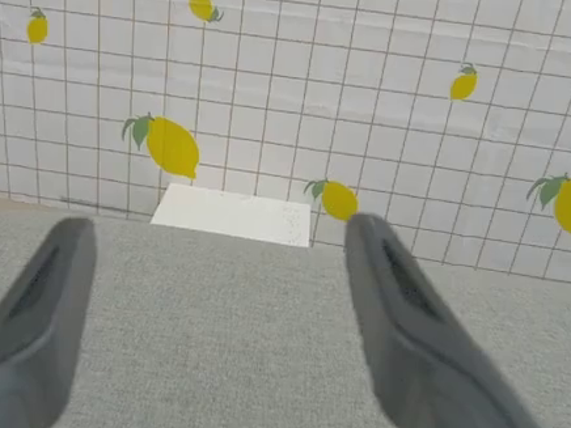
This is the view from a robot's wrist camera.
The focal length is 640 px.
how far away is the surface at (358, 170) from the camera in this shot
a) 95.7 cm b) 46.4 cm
a
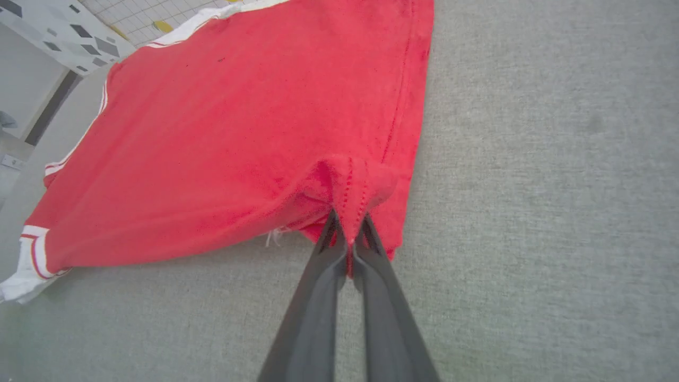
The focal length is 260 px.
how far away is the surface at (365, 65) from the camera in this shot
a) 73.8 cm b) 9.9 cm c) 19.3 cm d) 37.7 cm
c
